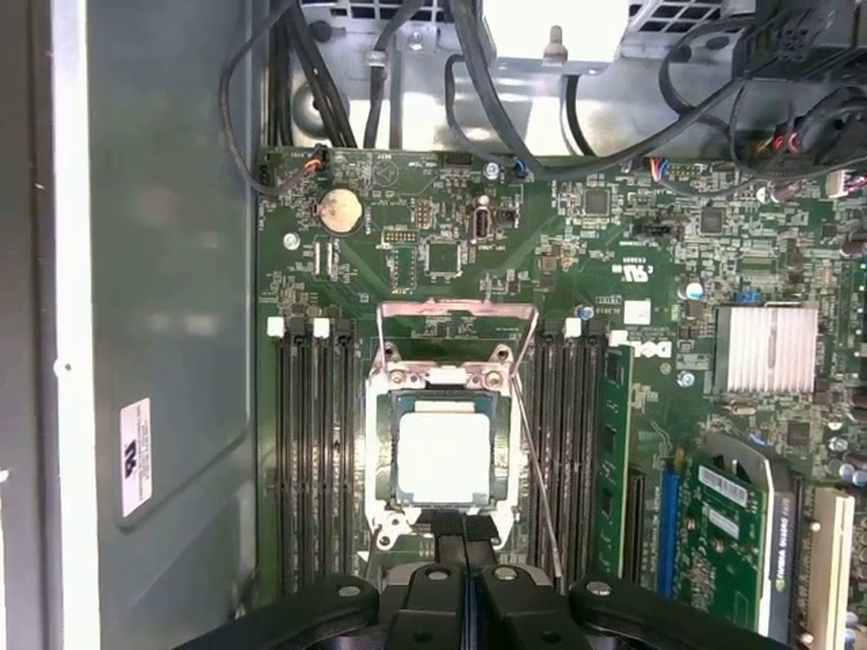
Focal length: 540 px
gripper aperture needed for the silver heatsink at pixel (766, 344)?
4.9 centimeters
